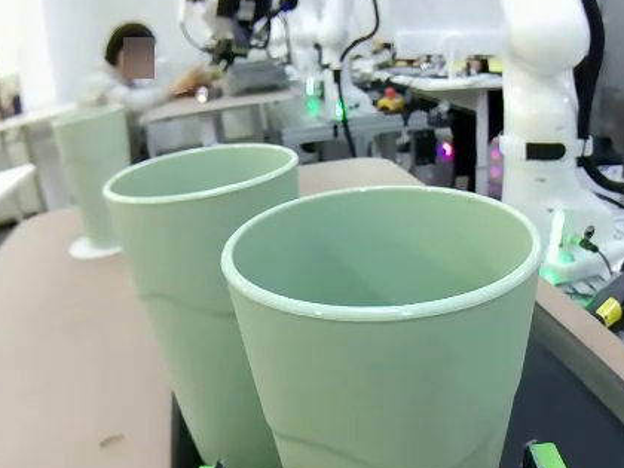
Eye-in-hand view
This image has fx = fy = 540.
Along the camera's viewing axis, the surface at <79, 61> is 3970 millimetres out.
Along the camera's viewing axis, the surface at <55, 308> is 484 millimetres out.
Along the camera's viewing axis, the surface at <149, 385> is 355 millimetres out.
Along the camera's viewing axis, the surface at <623, 314> is 576 millimetres out.
Along the camera's viewing axis, the surface at <88, 456> is 292 millimetres out.
Along the camera's viewing axis, the surface at <152, 254> is 206 millimetres out.
The estimated depth of the surface at <39, 442> from the camera is 306 millimetres.
The estimated distance from the surface at <149, 385> to the surface at <39, 442> is 88 millimetres.
